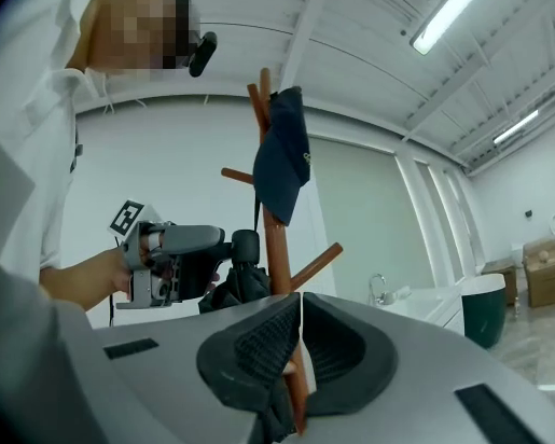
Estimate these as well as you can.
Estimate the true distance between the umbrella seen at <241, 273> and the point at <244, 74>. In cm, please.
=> 184
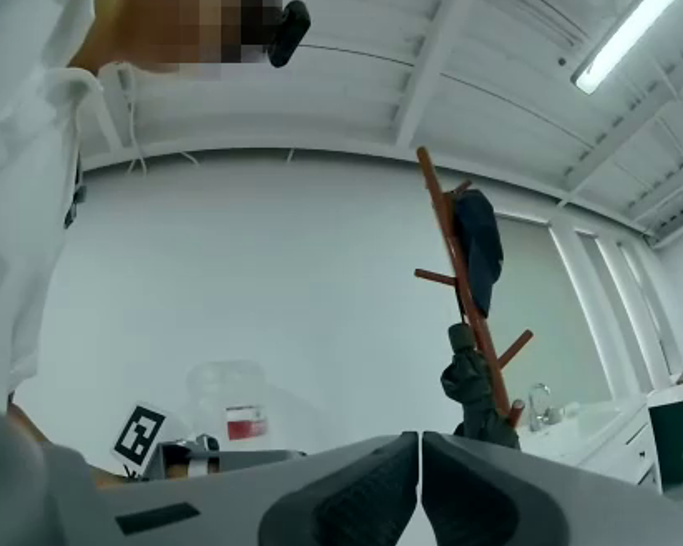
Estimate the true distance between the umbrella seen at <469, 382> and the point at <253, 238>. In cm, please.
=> 133
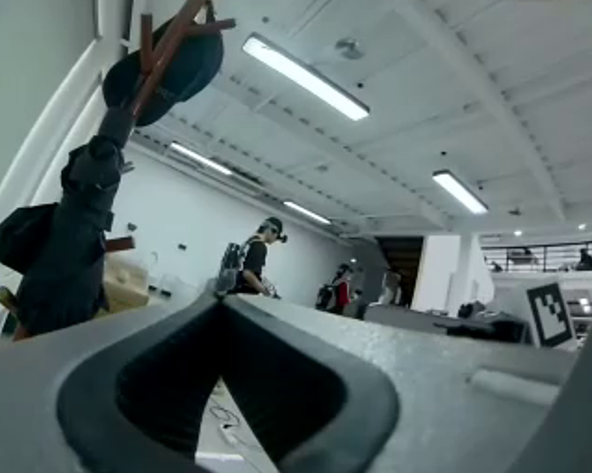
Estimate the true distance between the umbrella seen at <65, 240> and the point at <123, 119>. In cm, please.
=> 16
